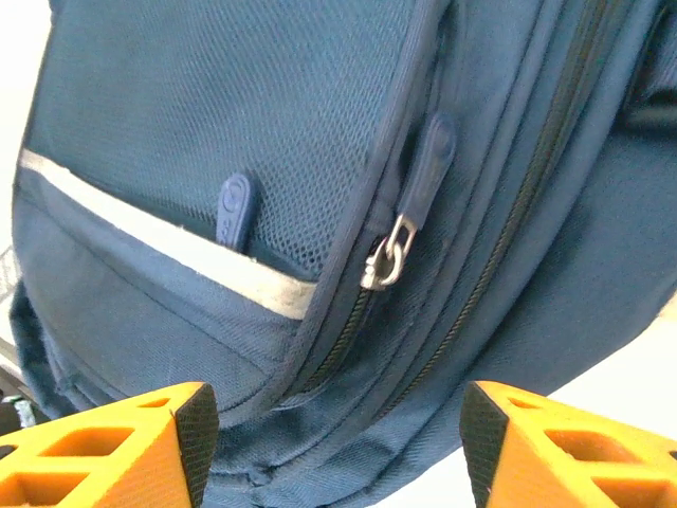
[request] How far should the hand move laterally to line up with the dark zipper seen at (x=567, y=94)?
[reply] Right 55 mm
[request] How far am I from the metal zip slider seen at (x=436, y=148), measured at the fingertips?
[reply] 61 mm
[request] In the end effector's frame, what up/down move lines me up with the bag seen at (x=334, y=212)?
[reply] Up 36 mm
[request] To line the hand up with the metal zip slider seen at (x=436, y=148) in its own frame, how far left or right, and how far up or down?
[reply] Right 21 mm / up 51 mm
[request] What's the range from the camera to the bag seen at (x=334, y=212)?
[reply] 99 mm
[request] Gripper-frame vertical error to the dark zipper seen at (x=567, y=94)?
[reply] Up 61 mm
